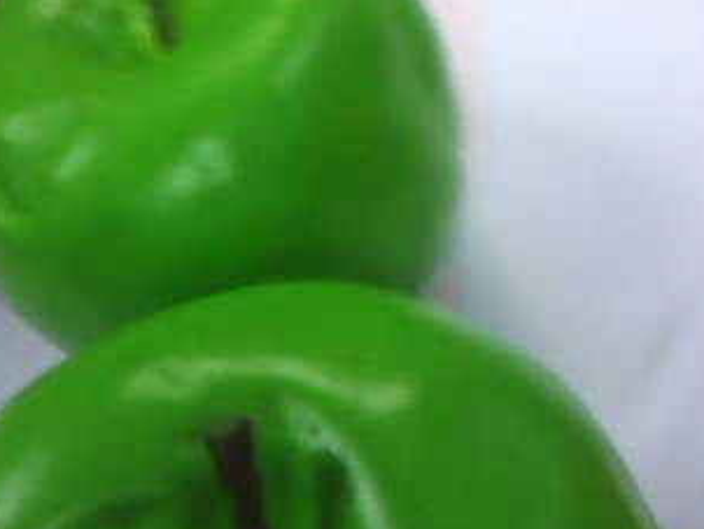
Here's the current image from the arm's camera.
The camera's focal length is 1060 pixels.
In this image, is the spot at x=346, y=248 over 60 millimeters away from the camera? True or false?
True

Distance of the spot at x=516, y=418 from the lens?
The spot at x=516, y=418 sits about 88 millimeters away.

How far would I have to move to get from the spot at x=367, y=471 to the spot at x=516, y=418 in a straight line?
It comes to 14 millimeters.

